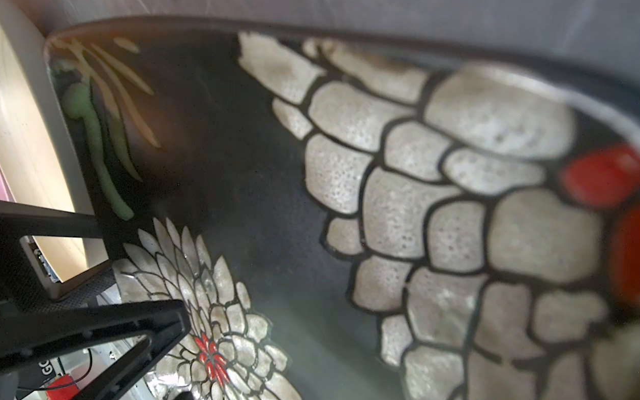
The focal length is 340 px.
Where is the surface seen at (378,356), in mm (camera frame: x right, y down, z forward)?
(16, 40, 91)

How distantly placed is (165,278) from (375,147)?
0.439 ft

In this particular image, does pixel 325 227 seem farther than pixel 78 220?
No

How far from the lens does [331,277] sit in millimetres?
94

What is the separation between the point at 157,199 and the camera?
14.3 centimetres

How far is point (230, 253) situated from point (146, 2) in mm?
97

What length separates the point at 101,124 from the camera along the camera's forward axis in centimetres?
13.9

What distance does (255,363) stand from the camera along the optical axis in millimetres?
136

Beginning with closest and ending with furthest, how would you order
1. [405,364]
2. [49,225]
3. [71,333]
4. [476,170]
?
[476,170] → [405,364] → [71,333] → [49,225]

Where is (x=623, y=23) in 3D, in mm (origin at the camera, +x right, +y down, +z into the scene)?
(47, -26, 53)

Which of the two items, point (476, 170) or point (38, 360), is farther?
point (38, 360)

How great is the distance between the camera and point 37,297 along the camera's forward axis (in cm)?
16.8

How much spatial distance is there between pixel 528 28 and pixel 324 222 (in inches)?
2.23

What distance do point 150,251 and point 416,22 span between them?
14.5cm

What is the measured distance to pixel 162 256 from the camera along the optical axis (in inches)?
6.19

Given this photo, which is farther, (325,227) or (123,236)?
(123,236)

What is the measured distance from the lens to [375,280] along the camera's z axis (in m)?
0.083

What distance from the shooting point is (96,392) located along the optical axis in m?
0.120

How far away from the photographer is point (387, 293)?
82mm

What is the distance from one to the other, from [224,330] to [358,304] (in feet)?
0.254

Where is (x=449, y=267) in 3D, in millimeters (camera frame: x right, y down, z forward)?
(27, 13, 69)

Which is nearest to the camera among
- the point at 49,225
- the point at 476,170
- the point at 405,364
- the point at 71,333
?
the point at 476,170

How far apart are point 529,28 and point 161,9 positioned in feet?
0.410
